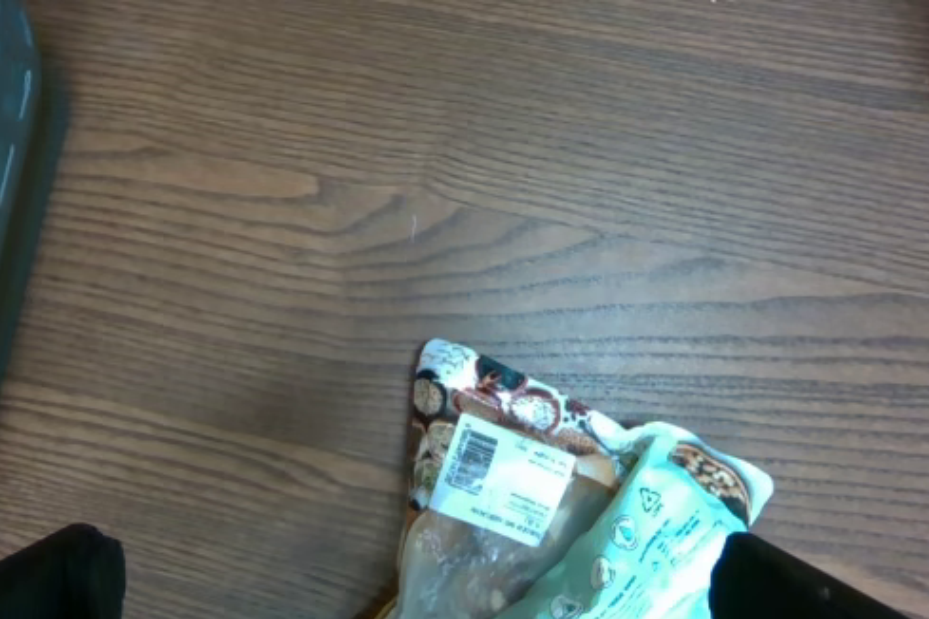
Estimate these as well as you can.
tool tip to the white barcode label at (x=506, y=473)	151 millimetres.
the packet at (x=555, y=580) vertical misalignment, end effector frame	110 millimetres down.
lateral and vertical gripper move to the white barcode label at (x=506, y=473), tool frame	38 millimetres right; 79 millimetres down.
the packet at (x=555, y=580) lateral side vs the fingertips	Right.
